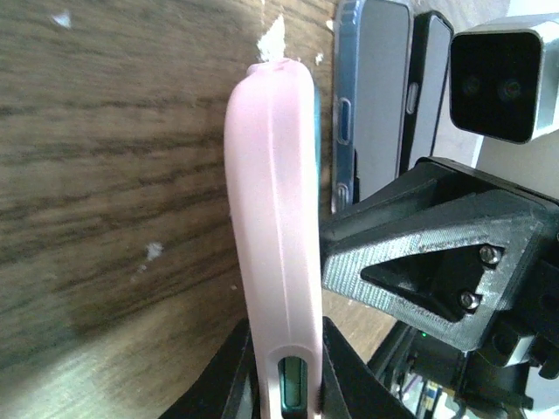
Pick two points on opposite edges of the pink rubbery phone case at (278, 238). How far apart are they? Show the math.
True span ≈ 1.5 cm
Edges: (235, 239), (318, 238)
Span in the image = √((318 - 235)² + (239 - 238)²) = 83 px
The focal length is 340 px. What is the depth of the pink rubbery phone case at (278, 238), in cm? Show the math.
Distance from the camera = focal length · true span / span in the image = 340 · 1.5 / 83 = 6.1 cm
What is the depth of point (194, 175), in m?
0.101
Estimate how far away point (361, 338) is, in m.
0.293
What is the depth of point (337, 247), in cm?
12.0
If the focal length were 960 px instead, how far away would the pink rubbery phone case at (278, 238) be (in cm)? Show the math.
Distance from the camera = focal length · true span / span in the image = 960 · 1.5 / 83 = 17.3 cm
